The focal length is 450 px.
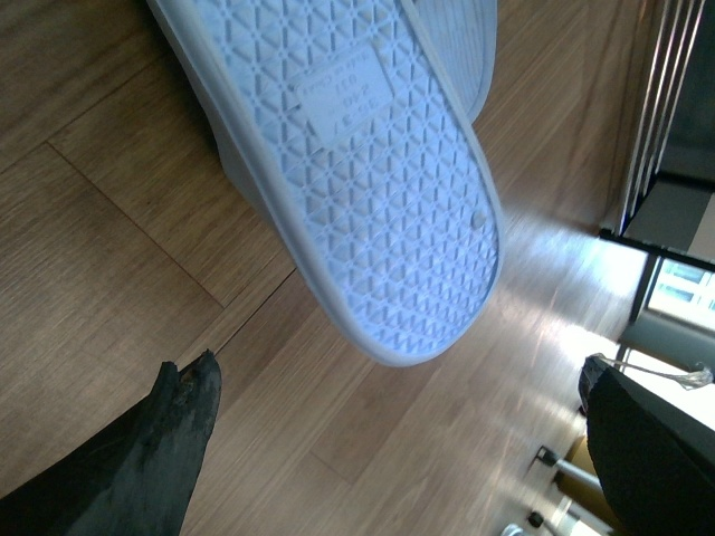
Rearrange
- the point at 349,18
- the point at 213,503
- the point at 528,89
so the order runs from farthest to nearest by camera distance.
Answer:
the point at 528,89, the point at 213,503, the point at 349,18

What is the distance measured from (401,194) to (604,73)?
41.6 cm

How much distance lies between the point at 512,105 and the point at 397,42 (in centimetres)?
22.8

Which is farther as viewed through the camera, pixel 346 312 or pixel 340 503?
pixel 340 503

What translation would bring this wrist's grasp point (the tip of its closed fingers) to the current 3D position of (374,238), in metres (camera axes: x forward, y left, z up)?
(0.052, 0.003, 0.034)

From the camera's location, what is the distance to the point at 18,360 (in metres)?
0.147

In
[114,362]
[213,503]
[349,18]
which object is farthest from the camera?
[213,503]

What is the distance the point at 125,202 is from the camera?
0.509 feet

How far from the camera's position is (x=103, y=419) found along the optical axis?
0.176 metres

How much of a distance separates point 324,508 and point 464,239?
256 millimetres

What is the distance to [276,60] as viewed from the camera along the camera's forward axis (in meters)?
0.121

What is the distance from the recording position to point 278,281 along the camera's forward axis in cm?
22.4

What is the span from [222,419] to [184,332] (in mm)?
61

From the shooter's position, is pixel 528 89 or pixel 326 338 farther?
pixel 528 89

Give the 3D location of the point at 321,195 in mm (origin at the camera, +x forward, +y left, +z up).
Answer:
(137, 11, 24)

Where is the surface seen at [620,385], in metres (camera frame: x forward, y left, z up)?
(0.084, -0.050, -0.021)

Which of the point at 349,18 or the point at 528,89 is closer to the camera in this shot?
the point at 349,18

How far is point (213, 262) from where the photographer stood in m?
0.191

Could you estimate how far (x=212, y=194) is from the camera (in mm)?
180

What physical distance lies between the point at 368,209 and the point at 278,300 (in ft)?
0.320

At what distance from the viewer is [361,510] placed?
387mm

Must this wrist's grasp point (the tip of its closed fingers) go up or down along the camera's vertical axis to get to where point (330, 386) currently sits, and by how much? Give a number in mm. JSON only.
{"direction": "down", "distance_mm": 52}

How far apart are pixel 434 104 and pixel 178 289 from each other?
0.123 metres

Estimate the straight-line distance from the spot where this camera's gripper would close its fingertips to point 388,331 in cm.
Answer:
6.7

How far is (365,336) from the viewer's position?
160 millimetres

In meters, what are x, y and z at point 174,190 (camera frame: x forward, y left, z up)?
(0.167, 0.068, 0.032)

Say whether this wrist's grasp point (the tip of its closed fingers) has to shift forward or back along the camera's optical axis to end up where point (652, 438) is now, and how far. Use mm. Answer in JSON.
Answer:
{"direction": "back", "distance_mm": 26}
